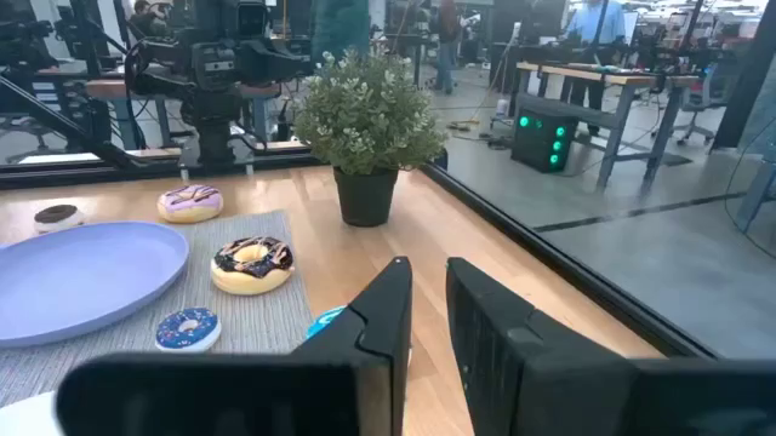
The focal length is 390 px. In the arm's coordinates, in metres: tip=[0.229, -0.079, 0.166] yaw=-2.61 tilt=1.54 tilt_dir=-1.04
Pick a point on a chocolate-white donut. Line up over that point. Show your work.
Chocolate-white donut: pixel (252, 263)
Going straight down, the gripper lands: below the image
Error right in the image ≈ -0.141 m
Error up in the image ≈ 0.248 m
Image right, in the arm's axes = (cos(yaw), sin(yaw)) = (cos(-2.61), sin(-2.61)) = (-0.862, -0.507)
Image up, in the arm's axes = (-sin(yaw), cos(yaw)) = (0.507, -0.862)
Move = error right × image right + error up × image up = -0.141 × (-0.862, -0.507) + 0.248 × (0.507, -0.862) = (0.247, -0.142) m
New position = tip + move = (0.229, -0.079) + (0.247, -0.142) = (0.476, -0.221) m
Length of the move = √(0.247² + (-0.142)²) = 0.285 m
Already lined up (within 0.02 m)? 0.285 ≥ 0.02, so no
